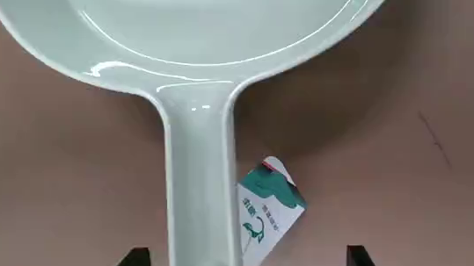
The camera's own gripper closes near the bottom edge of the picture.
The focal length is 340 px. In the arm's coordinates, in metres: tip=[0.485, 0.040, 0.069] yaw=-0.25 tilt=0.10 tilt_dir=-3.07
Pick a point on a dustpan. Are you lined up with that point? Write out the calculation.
Dustpan: at (203, 147)
Spot straight below the gripper: (251, 259)
Offset right in the picture ≈ -0.019 m
Offset up in the picture ≈ 0.052 m
Picture right, in the arm's axes = (cos(yaw), sin(yaw)) = (cos(-0.25), sin(-0.25)) = (0.969, -0.247)
Picture up, in the arm's axes = (-sin(yaw), cos(yaw)) = (0.247, 0.969)
Move = offset right × picture right + offset up × picture up = -0.019 × (0.969, -0.247) + 0.052 × (0.247, 0.969) = (-0.006, 0.055) m
Goal = tip + move = (0.485, 0.040) + (-0.006, 0.055) = (0.479, 0.095) m
Distance to move = √((-0.006)² + 0.055²) = 0.055 m
Lined up (within 0.02 m)? 0.055 ≥ 0.02, so no
